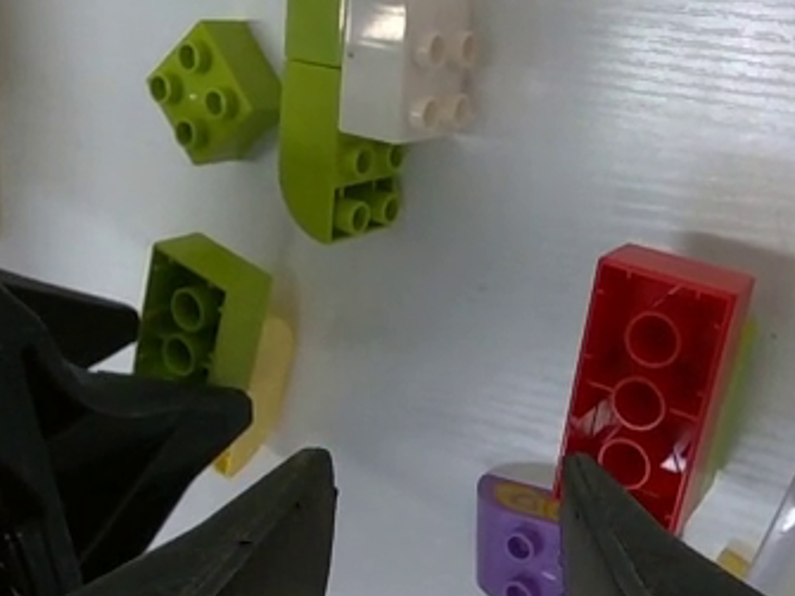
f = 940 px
- If an object at the centre and the small lime green brick near (212, 86) were listed from left to right, would the small lime green brick near (212, 86) be listed after or before the centre object?
= before
- With 12 o'clock as straight ahead, which is closer to the direction of the small lime green brick near (212, 86) for a viewer at the camera looking where it looks: 3 o'clock or 9 o'clock?
= 9 o'clock
